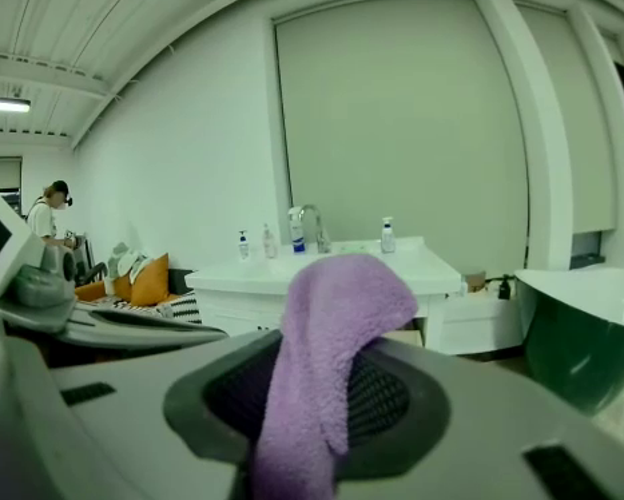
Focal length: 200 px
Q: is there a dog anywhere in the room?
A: no, there isn't.
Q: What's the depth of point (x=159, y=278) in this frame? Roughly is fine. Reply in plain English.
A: Estimated at 1382 mm.
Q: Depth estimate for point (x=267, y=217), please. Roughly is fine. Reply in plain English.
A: It's about 1153 mm away.
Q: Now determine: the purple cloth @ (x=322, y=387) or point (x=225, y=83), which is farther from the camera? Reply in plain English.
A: Point (x=225, y=83) is the more distant one.
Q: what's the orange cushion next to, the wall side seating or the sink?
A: the orange cushion is on the seating over by the left wall, not by the sink.
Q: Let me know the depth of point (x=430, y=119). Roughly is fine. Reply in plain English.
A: About 929 mm.
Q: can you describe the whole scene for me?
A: it's a bright room with white walls and a white sink counter that has a faucet and some pump bottles on it. a fuzzy purple cloth is held up close to the camera, and there's a big covered window behind the sink. off to the left there's a person in a dark cap near some seating with an orange cushion.
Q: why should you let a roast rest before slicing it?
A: resting lets the juices settle back into the meat so it stays moist when you cut it.
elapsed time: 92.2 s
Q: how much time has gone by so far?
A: 92.2 seconds have gone by.
